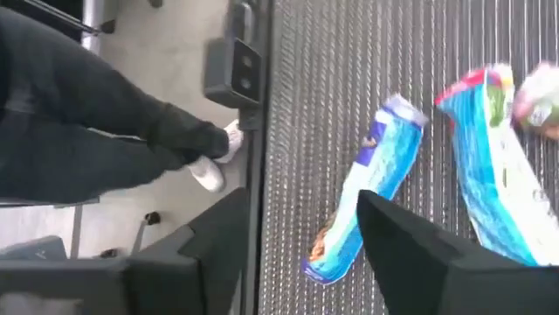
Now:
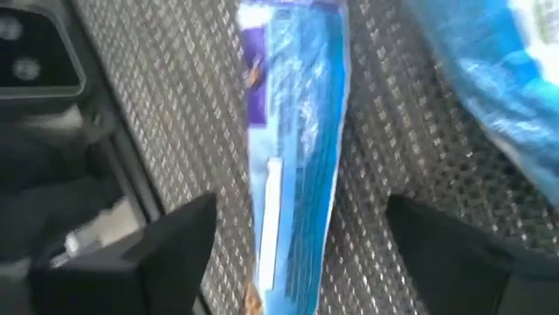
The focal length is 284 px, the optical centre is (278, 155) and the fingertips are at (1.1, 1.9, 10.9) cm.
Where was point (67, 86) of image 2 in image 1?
[253, 100]
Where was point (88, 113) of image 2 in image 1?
[245, 114]
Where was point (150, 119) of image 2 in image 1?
[282, 134]
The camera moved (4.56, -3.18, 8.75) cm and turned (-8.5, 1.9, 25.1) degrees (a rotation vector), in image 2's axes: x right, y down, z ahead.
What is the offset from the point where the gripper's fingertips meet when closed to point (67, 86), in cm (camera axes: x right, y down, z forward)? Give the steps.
Same point in image 1: (253, 100)
Lens distortion: small
With the camera's turn undone = (253, 100) rotated by (8.5, -1.9, -25.1) degrees = (211, 75)
Shift in x = 211 - 67 = 144 px
Pixels from centre = 211 - 278 = -67 px
Depth = (focal length · move right - pixels from centre · move ahead) / shift = (284 · 4.56 - (-67) · 8.75) / 144 = (1295.04 - (-586.25)) / 144 = 1881.29 / 144 = 13.1 cm
Right of the camera ≈ -9.9 cm
Down from the camera ≈ -3.2 cm
Offset = (right, down, depth) - fingertips = (-9.9, -3.2, 13.1) - (1.1, 1.9, 10.9) = (-11.0, -5.1, 2.2) cm
Is that point where the fingertips would close? no
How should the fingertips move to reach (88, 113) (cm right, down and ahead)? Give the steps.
Same point in image 1: (245, 114)
Lens distortion: small
With the camera's turn undone = (245, 114) rotated by (8.5, -1.9, -25.1) degrees = (211, 92)
Shift in x = 211 - 88 = 123 px
Pixels from centre = 211 - 278 = -67 px
Depth = (focal length · move right - pixels from centre · move ahead) / shift = (284 · 4.56 - (-67) · 8.75) / 123 = (1295.04 - (-586.25)) / 123 = 1881.29 / 123 = 15.3 cm
Right of the camera = (x - centre x) · depth / focal length = (88 - 278) · 15.3 / 284 = -10.2 cm
Down from the camera = (y - centre y) · depth / focal length = (113 - 155) · 15.3 / 284 = -2.3 cm
Offset = (right, down, depth) - fingertips = (-10.2, -2.3, 15.3) - (1.1, 1.9, 10.9) = (-11.3, -4.2, 4.4) cm
Is that point where the fingertips would close? no
